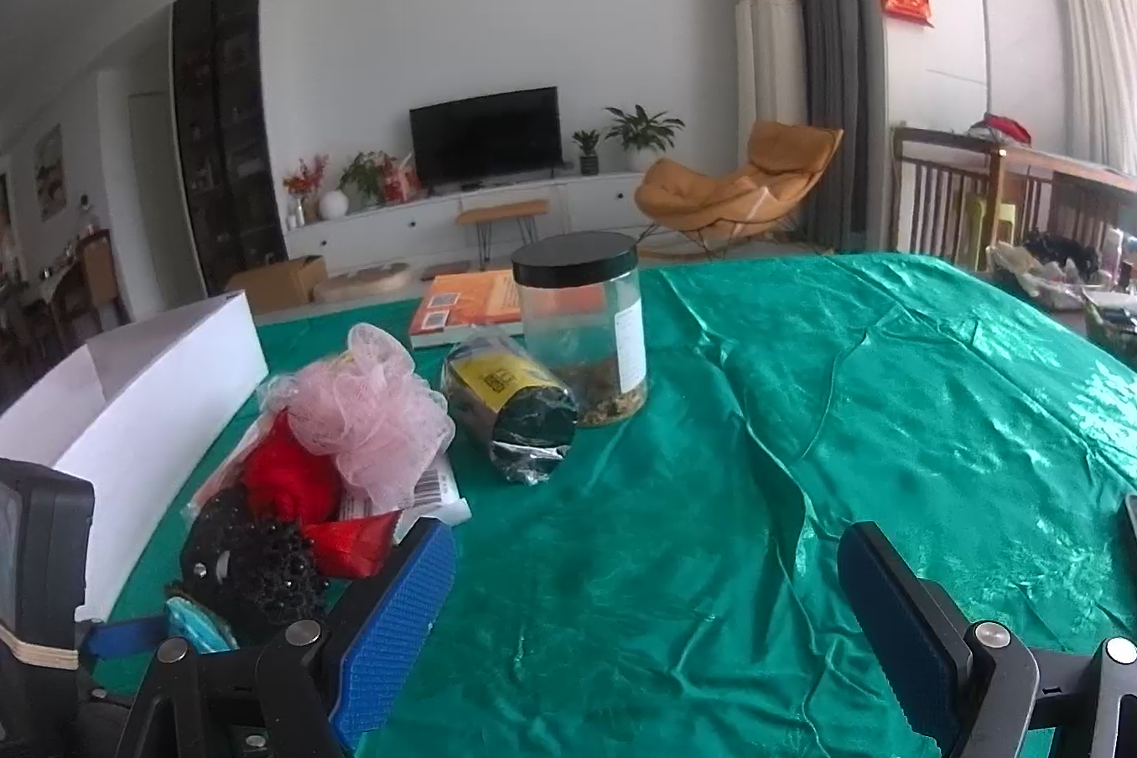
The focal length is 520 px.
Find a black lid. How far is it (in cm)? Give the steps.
Pixel: (575, 262)
Opposite edges: (512, 268), (636, 251)
Apparent size = √((636 - 512)² + (268 - 251)²) = 125 px
Physical size ≈ 7.8 cm
Depth = focal length × physical size / apparent size = 520 × 7.8 / 125 = 32.4 cm
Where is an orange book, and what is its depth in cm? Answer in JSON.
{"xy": [474, 305], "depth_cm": 51.7}
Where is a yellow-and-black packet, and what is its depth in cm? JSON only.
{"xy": [516, 406], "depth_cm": 28.1}
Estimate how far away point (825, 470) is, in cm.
29.3
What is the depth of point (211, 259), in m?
2.449
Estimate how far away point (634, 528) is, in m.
0.264
